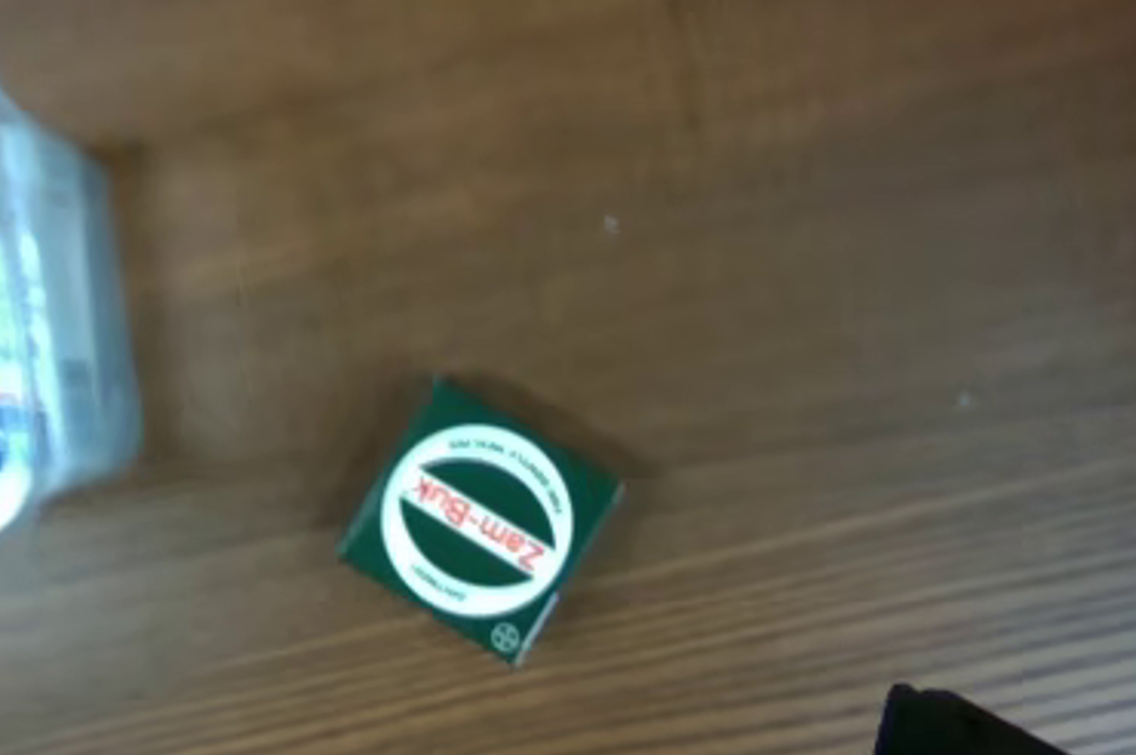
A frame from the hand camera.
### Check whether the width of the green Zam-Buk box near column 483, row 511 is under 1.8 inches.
No.

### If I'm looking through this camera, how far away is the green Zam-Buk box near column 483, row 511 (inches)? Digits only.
11.5

